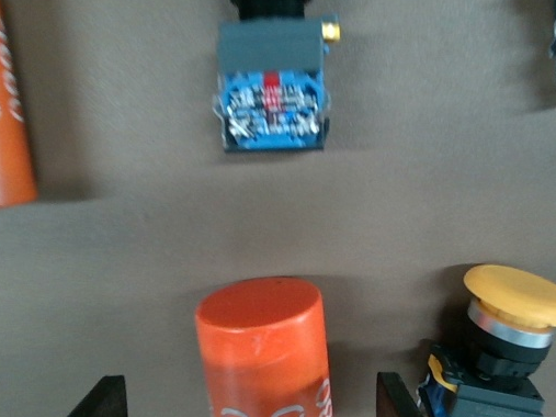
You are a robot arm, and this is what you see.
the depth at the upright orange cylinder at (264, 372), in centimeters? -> 13.7 centimetres
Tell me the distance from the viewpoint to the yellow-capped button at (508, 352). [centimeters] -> 14.4 centimetres
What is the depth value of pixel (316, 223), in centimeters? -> 16.9 centimetres
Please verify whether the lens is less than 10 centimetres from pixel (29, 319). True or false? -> false
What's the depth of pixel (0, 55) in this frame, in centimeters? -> 14.6 centimetres
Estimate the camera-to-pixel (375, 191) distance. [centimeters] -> 16.5 centimetres
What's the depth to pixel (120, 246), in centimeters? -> 17.5 centimetres
